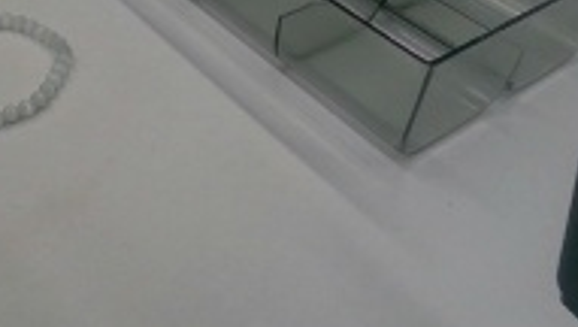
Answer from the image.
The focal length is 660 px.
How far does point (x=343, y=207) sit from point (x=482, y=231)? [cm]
4.3
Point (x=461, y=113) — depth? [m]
0.243
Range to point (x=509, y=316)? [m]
0.200
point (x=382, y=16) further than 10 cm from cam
Yep
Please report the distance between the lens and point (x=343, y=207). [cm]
21.6
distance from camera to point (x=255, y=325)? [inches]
7.1
